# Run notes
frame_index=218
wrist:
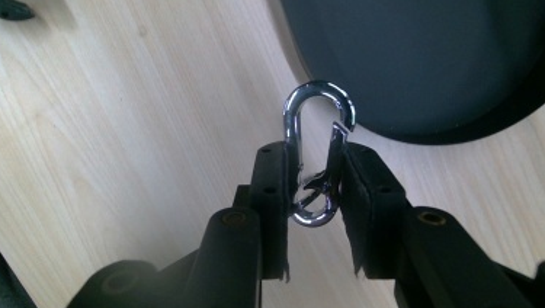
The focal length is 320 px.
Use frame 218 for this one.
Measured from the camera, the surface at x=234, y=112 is 0.191m away.
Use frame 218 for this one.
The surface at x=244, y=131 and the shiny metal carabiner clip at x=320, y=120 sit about 0.046m from each other.
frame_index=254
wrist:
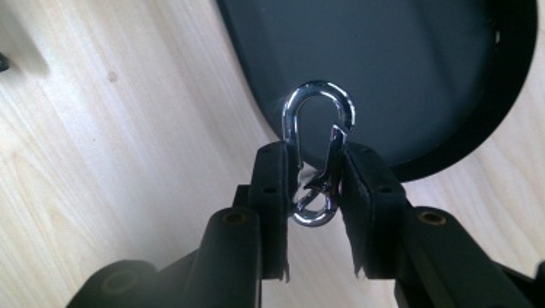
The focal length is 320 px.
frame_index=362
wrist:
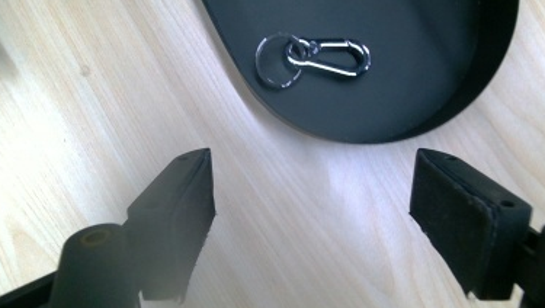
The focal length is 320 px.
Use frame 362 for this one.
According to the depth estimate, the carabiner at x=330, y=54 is 0.185m from the camera.
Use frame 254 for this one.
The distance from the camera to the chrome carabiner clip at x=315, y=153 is 0.203m.
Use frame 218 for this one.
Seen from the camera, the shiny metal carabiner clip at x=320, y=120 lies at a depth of 0.190m.
